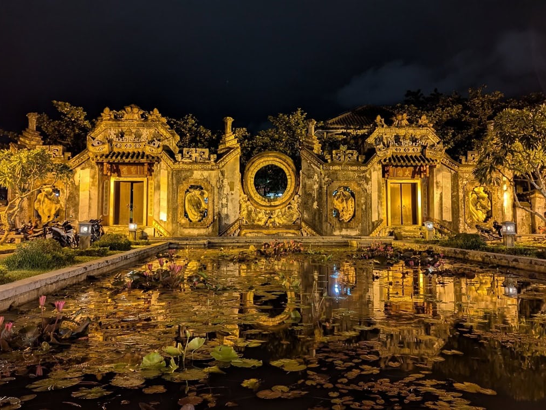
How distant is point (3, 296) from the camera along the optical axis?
5300 millimetres

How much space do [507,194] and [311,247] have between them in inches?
526

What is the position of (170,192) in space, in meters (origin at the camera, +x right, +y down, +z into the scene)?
(-5.44, -0.68, 21.86)

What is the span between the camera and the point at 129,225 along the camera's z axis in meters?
17.6

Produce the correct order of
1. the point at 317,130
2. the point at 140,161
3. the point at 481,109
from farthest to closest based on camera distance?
1. the point at 317,130
2. the point at 481,109
3. the point at 140,161

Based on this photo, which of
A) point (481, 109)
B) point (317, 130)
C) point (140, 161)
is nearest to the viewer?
point (140, 161)

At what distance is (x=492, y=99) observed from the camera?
26005 millimetres

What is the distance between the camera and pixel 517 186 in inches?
1021

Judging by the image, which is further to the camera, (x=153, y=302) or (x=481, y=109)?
(x=481, y=109)

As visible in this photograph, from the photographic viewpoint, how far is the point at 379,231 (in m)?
21.9

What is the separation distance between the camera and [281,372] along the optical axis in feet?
9.97

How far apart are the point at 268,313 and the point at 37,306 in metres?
3.22

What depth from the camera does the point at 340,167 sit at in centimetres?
2223

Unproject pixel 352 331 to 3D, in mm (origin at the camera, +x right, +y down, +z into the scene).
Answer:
(810, 1284, 4161)

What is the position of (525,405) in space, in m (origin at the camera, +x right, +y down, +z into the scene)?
(1.55, 1.23, 2.48)

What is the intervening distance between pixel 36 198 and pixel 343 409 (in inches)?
904

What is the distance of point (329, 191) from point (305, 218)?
1.94 metres

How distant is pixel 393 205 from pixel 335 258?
14.0m

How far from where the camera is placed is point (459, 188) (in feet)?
75.4

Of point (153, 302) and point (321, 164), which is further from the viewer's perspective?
point (321, 164)

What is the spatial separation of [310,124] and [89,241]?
575 inches

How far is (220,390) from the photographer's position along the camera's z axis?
2.72 metres

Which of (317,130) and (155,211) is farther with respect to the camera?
(317,130)
